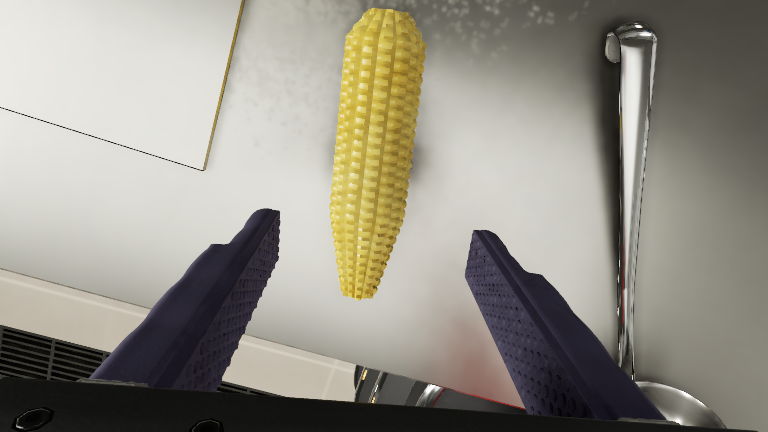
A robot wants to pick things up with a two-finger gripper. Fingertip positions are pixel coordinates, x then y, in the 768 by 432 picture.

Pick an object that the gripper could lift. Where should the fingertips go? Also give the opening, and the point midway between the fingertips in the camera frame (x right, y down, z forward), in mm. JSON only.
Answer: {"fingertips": [[597, 228], [648, 218]], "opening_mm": 36, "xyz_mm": [163, 5, 312]}

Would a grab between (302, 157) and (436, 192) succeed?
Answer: Yes

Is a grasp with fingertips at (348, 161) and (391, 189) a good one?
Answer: No

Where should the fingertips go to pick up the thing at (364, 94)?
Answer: [[316, 156], [426, 168]]

